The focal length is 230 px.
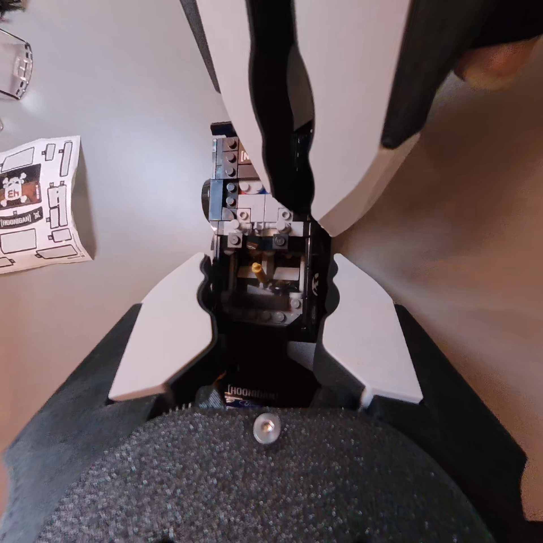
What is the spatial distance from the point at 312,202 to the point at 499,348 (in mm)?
139

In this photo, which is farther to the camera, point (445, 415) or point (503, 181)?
point (503, 181)

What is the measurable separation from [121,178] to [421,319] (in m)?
0.232

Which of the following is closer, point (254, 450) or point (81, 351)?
point (254, 450)

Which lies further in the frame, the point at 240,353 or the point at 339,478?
the point at 240,353

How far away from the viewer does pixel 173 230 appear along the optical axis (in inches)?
6.59

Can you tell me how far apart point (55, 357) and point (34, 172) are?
0.146 m

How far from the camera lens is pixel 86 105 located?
18.3cm

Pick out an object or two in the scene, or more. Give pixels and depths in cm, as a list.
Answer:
- partly built black lego car (264,264): 13.3 cm
- sticker sheet (38,202): 17.5 cm
- grey table (141,88): 17.4 cm

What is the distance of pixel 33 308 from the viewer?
0.616 ft

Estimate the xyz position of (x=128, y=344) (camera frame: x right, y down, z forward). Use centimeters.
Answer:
(-4.5, 2.3, 7.1)

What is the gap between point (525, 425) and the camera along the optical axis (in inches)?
4.94

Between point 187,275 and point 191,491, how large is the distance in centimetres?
7.6

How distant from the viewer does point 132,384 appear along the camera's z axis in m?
0.060

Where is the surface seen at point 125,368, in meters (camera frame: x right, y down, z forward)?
(-0.041, 0.027, 0.064)

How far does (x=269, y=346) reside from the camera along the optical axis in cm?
12.4

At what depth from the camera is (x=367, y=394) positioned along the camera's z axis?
0.199 feet

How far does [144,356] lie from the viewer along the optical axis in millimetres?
68
